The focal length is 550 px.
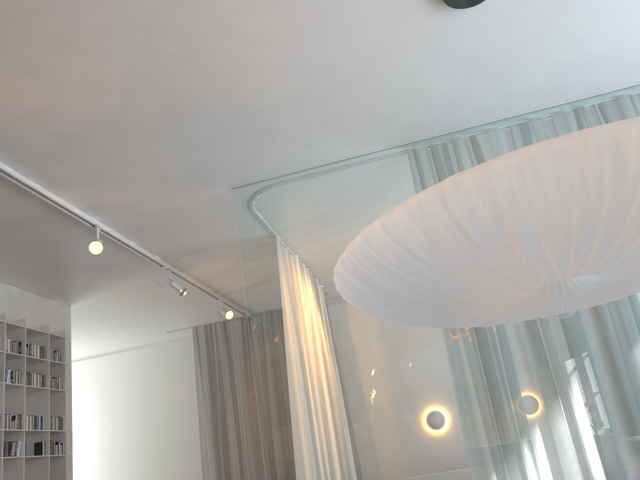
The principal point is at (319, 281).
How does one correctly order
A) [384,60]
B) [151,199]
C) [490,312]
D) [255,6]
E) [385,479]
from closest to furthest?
[490,312]
[255,6]
[384,60]
[385,479]
[151,199]

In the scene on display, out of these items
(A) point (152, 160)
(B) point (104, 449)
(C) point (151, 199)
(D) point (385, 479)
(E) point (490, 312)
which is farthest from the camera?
(B) point (104, 449)

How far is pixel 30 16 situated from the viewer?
2078mm

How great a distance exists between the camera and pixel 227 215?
393 centimetres

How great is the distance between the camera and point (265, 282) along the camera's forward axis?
333 centimetres

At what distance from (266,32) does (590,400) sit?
232cm

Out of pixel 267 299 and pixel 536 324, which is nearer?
pixel 536 324

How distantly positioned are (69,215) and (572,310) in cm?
302

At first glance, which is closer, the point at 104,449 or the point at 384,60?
the point at 384,60

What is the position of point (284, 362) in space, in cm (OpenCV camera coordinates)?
(-21, 47, 317)

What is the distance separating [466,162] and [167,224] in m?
2.07

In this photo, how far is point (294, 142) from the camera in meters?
3.16

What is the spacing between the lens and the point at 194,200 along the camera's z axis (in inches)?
143

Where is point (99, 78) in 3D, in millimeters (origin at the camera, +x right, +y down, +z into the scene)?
(-973, -897, 2441)

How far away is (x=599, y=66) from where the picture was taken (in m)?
2.91

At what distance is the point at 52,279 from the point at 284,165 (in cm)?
240

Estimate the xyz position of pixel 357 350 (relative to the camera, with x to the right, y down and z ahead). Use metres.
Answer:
(0.21, 0.39, 3.09)

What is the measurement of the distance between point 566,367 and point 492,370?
1.20ft

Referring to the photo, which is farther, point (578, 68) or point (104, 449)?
point (104, 449)

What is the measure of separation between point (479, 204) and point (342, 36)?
1.47 metres

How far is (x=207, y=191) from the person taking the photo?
11.7 feet

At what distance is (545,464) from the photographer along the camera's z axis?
272 centimetres

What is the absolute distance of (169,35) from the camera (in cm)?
227
